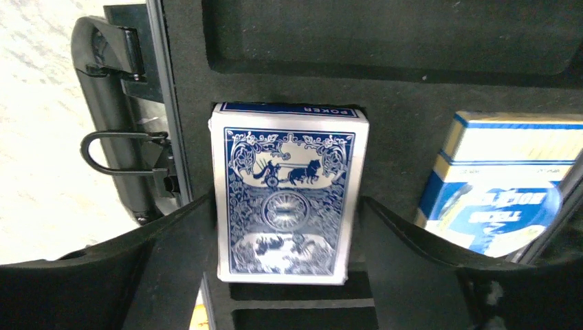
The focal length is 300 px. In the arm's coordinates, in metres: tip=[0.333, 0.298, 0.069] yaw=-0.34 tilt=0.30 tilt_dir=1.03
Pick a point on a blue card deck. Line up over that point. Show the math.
Blue card deck: at (288, 149)
Spot straight below the gripper: (285, 201)
Error right in the image ≈ 0.002 m
Error up in the image ≈ 0.036 m
Image right, in the arm's axes = (cos(yaw), sin(yaw)) = (cos(-0.34), sin(-0.34)) = (0.943, -0.333)
Image up, in the arm's axes = (-sin(yaw), cos(yaw)) = (0.333, 0.943)
Move = error right · image right + error up · image up = 0.002 · (0.943, -0.333) + 0.036 · (0.333, 0.943) = (0.014, 0.033) m
Goal = tip + move = (0.333, 0.298) + (0.014, 0.033) = (0.347, 0.331) m
Distance to move = √(0.014² + 0.033²) = 0.036 m
Already lined up (within 0.02 m)? 0.036 ≥ 0.02, so no
